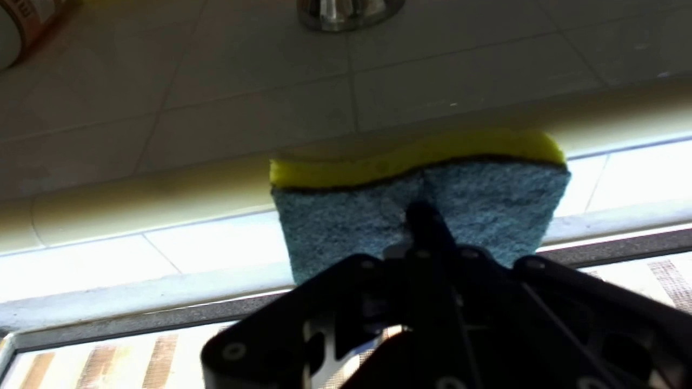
distance from camera to the spot at x=185, y=19	30 centimetres
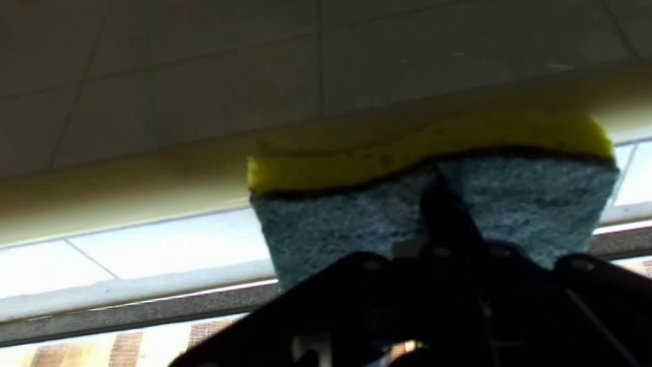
distance from camera to the spot at x=479, y=143	15 centimetres
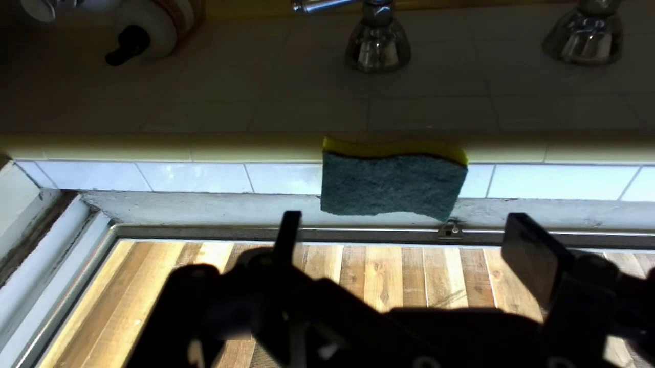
distance from camera to the spot at x=17, y=28	55 centimetres
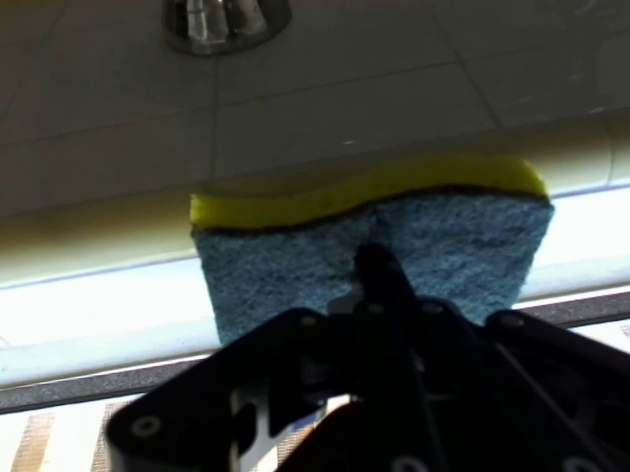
distance from camera to the spot at x=264, y=177	18 centimetres
